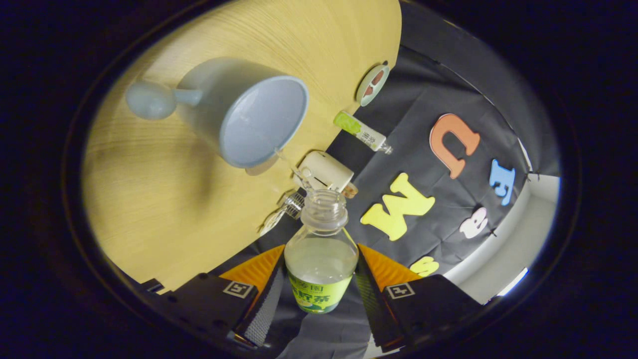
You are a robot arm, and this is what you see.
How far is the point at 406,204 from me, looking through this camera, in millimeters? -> 700mm.
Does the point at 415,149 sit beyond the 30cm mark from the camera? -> Yep.
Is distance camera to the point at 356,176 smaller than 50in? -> Yep.
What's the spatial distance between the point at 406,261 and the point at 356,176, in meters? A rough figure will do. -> 0.70m.
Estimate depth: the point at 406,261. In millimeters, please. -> 785mm.
